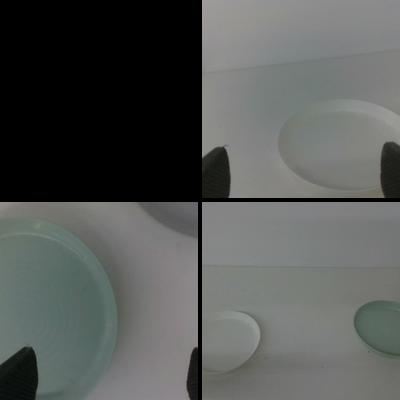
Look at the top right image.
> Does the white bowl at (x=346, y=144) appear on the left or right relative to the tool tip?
right
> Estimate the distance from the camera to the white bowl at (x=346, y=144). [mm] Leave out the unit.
346
